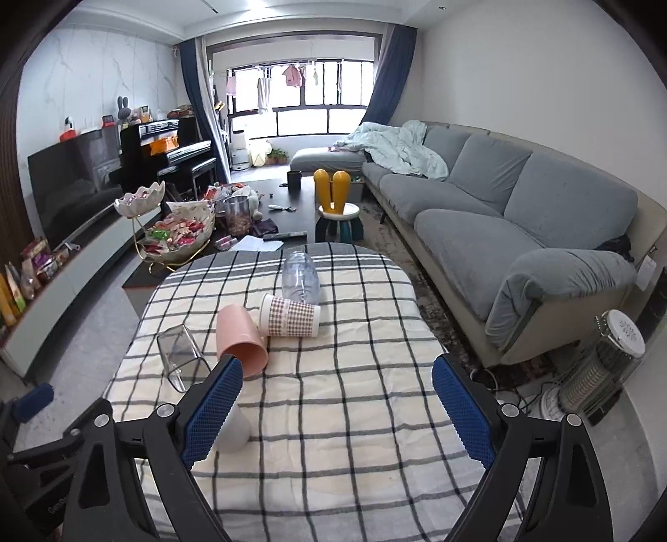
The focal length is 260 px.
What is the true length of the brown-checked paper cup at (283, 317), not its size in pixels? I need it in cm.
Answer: approximately 9.1 cm
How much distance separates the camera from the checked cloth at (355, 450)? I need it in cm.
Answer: approximately 26.8 cm
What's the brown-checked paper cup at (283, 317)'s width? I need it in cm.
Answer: approximately 5.6 cm
